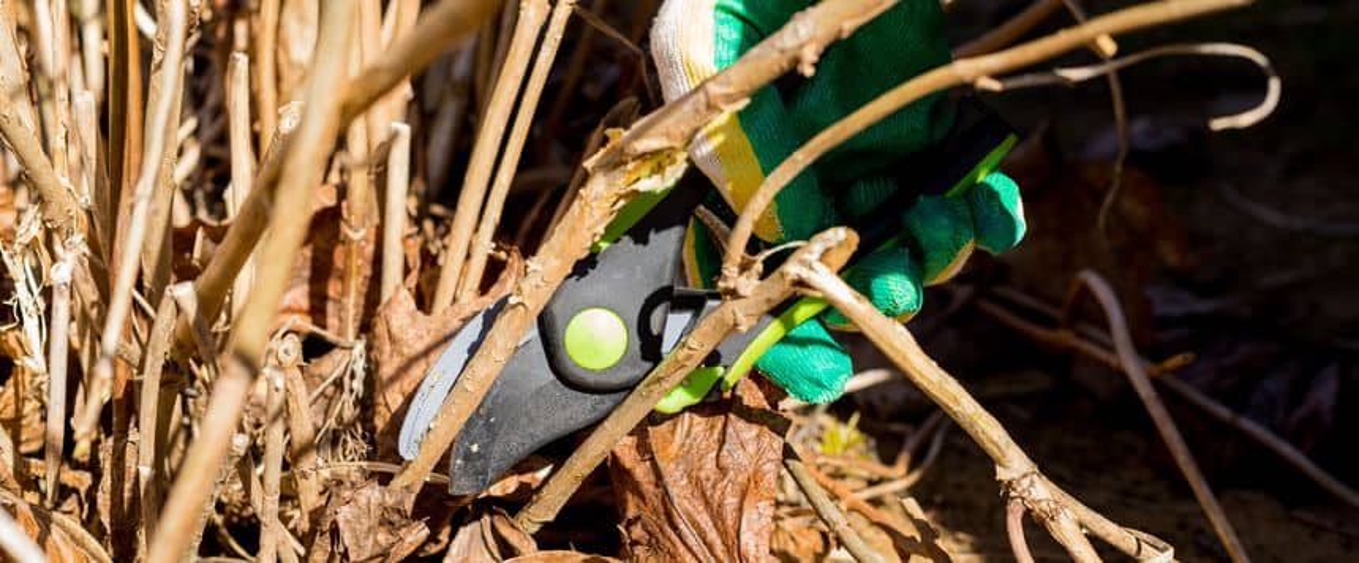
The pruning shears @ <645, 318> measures 5.4 cm across.
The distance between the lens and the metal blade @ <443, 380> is 56.3 cm.
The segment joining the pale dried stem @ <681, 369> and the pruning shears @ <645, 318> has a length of 3.0 cm.
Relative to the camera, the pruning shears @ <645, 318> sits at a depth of 55.7 cm.
